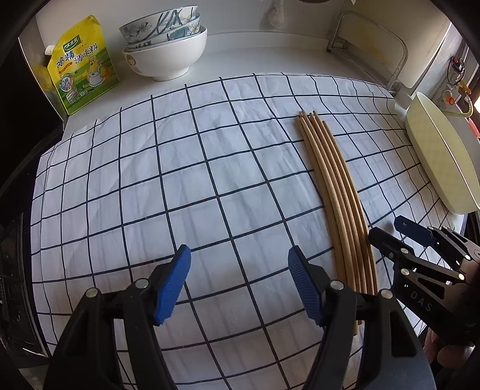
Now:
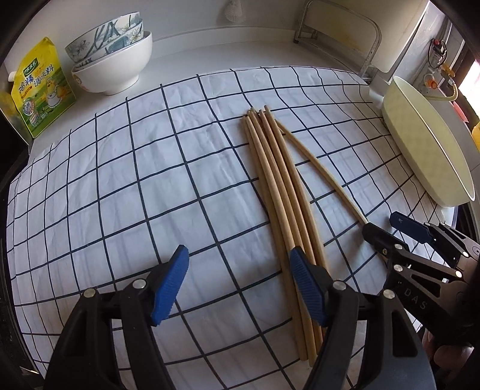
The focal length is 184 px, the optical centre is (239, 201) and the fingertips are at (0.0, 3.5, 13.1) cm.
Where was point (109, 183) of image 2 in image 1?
[172, 160]
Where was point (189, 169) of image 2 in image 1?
[256, 155]
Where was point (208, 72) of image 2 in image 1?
[263, 73]
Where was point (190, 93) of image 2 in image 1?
[249, 90]
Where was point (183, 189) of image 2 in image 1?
[251, 173]
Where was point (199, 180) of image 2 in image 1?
[266, 167]
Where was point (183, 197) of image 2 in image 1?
[252, 179]
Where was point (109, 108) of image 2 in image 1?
[166, 91]
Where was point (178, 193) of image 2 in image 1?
[246, 176]
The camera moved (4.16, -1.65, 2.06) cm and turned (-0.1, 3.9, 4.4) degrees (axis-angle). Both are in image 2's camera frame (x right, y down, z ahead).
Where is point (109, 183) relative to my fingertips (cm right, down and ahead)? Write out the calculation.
In image 1: (172, 160)
Lens distortion: too large to triangulate
Depth ~ 13.4 cm
Right of the camera ~ -11.6 cm
Down from the camera ~ -1.6 cm
From the fingertips = (right, down, depth) - fingertips = (-11.6, -1.6, 13.4) - (0.0, 3.5, 13.1) = (-11.6, -5.1, 0.3) cm
Between the fingers? no
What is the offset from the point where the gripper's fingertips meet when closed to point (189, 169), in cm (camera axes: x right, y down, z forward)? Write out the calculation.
In image 1: (256, 155)
Lens distortion: small
Corrected for the turn = (256, 155) rotated by (0.1, -3.9, -4.4) degrees = (240, 154)
Shift in x = 240 - 189 = 51 px
Pixels from centre = 240 - 239 = 1 px
Depth = (focal length * move right - pixels from centre * move ahead) / shift = (184 * 4.16 - 1 * 2.06) / 51 = (765.44 - 2.06) / 51 = 763.38 / 51 = 15.0 cm
Right of the camera ~ -4.2 cm
Down from the camera ~ -2.7 cm
From the fingertips = (right, down, depth) - fingertips = (-4.2, -2.7, 15.0) - (0.0, 3.5, 13.1) = (-4.2, -6.2, 1.9) cm
Between the fingers? no
